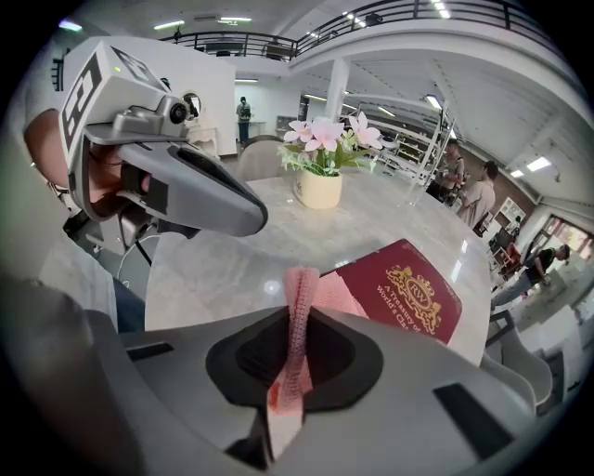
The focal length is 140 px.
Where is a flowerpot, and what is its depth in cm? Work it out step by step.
Location: (318, 192)
Opposite edges: (314, 208), (319, 176)
Span in pixels = √((319 − 314)² + (208 − 176)²) = 32 px
True span ≈ 7.1 cm
Depth = focal length × true span ÷ span in pixels = 140 × 7.1 ÷ 32 = 31.1 cm
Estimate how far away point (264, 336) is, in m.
0.064
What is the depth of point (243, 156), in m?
0.548
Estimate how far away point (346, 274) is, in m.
0.153
